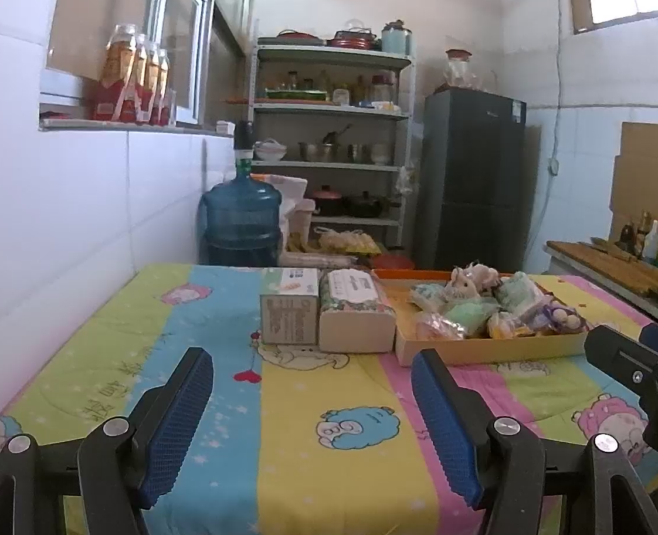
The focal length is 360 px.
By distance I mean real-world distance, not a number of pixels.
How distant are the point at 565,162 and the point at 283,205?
174.1cm

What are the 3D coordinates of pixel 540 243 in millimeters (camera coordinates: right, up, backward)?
(1428, 151, -2143)

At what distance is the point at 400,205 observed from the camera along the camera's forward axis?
2.272 meters

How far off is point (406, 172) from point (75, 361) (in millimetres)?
2108

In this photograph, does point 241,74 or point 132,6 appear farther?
point 241,74

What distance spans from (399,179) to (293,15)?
1411 millimetres

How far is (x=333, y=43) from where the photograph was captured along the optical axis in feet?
6.521

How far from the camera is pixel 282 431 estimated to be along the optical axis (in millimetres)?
285

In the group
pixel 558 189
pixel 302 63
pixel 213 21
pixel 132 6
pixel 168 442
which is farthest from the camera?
pixel 302 63

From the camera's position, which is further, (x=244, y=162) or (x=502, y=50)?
(x=502, y=50)

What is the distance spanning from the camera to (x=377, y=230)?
95.59 inches

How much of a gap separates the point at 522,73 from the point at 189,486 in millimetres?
2939

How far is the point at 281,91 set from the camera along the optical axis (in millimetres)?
1995

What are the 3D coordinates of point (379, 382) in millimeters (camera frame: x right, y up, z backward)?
(53, -119, -359)

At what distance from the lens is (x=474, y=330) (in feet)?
1.411

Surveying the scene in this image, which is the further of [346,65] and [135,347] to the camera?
[346,65]

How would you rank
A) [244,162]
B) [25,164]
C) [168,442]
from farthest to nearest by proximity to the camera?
[244,162]
[25,164]
[168,442]

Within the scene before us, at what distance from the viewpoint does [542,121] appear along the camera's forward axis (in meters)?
2.000

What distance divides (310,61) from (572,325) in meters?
2.388

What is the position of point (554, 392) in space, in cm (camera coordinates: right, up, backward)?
(25.2, -14.1, -33.0)

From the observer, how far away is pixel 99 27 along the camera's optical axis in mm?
487

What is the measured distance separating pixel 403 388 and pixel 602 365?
0.245 m

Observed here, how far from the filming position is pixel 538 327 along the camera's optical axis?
428mm
